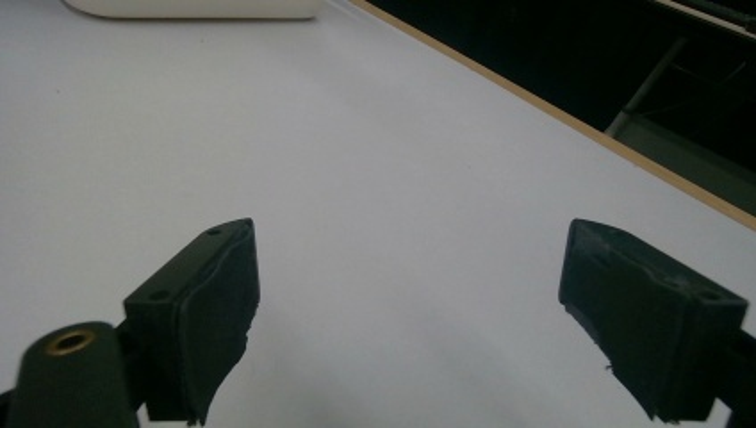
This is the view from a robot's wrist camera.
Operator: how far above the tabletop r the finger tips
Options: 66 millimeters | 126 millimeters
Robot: 66 millimeters
